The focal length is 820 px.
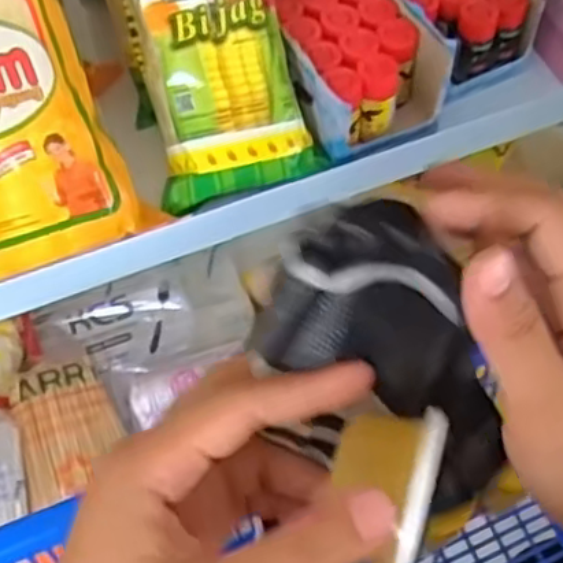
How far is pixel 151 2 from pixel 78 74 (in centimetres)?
6.1

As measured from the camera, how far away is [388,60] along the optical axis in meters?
0.48

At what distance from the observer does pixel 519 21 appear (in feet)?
1.68

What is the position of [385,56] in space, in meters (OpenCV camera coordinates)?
(0.061, -0.130, 0.480)

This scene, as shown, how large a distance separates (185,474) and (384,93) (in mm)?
297

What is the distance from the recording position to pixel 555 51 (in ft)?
1.75

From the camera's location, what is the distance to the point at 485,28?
50.6cm

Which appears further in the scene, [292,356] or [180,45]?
[180,45]

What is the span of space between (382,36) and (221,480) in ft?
1.01

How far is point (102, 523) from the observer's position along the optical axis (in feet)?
0.79

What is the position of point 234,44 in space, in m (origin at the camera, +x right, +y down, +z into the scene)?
(-0.024, -0.127, 0.454)

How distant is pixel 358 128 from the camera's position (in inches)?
19.62

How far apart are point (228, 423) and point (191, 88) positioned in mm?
247

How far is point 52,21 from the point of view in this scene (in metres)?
0.41

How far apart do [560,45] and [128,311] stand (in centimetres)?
49.8

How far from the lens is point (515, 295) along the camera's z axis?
0.24 m

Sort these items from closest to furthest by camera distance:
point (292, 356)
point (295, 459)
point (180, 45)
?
point (292, 356), point (295, 459), point (180, 45)

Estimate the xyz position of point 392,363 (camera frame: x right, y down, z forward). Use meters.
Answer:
(0.037, 0.027, 0.271)

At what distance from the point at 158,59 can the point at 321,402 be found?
26.2 centimetres

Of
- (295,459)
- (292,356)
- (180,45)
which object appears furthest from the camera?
(180,45)

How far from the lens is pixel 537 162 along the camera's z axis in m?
0.94

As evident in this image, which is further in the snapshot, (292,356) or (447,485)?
(447,485)
